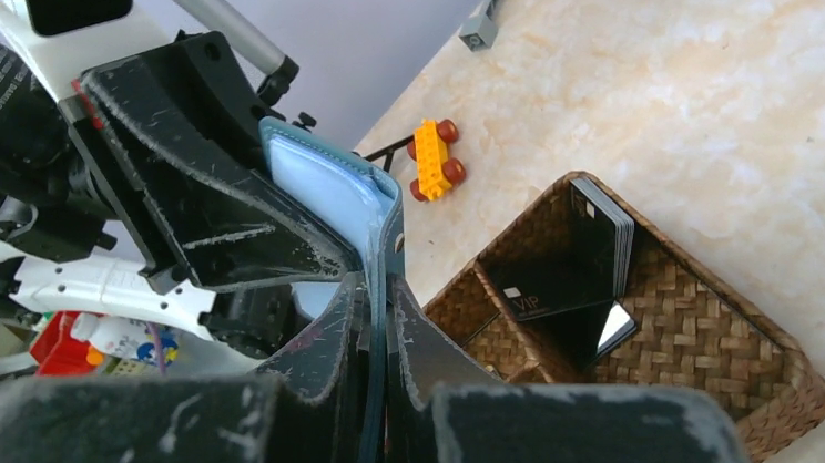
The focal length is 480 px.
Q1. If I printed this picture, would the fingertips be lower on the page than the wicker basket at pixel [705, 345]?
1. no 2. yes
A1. 1

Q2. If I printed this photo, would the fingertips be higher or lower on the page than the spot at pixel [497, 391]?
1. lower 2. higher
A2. 2

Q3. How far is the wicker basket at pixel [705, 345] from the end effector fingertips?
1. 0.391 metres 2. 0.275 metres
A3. 2

